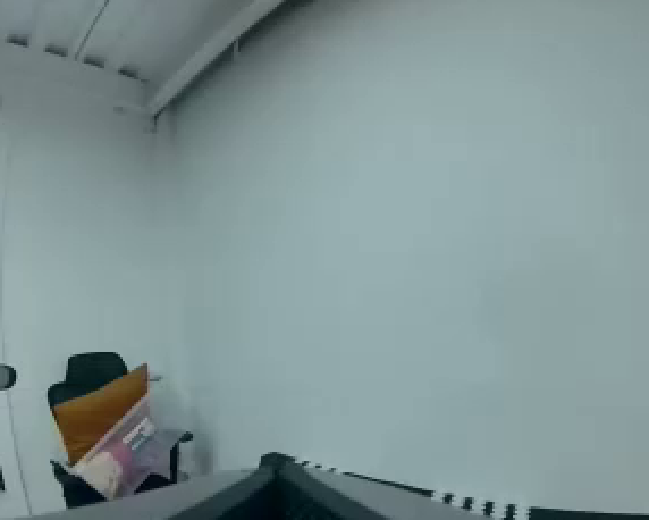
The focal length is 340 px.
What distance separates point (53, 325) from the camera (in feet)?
4.747

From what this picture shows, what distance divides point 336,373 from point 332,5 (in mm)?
1625

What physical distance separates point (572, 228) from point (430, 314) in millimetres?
490

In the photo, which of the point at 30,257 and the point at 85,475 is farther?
the point at 30,257

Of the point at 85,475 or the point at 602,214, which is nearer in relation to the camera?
the point at 602,214

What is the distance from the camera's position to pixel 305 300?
54.63 inches

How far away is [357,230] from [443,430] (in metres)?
0.752

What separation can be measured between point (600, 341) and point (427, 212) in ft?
2.080

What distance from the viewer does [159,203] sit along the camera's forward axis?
2.086 m

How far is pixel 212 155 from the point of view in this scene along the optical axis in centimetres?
188.6

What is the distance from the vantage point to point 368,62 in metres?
1.294

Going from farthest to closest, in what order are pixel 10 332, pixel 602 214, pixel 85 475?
pixel 10 332
pixel 85 475
pixel 602 214

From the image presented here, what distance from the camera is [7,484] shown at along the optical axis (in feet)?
3.439

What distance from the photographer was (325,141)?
1.397 meters

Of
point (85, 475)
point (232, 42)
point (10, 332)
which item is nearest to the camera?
point (85, 475)

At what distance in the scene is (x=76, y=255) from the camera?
1622 mm

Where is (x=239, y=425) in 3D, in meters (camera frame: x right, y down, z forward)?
(-0.427, 0.844, 1.575)

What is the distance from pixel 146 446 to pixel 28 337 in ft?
2.789

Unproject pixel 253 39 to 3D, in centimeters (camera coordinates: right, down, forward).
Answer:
(-37.5, -125.2, 175.9)

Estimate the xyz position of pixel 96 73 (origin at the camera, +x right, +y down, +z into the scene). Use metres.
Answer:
(-1.458, -1.277, 1.855)

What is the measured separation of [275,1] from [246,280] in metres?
1.389

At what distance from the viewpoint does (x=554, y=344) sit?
846 millimetres

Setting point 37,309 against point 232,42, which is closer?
point 37,309
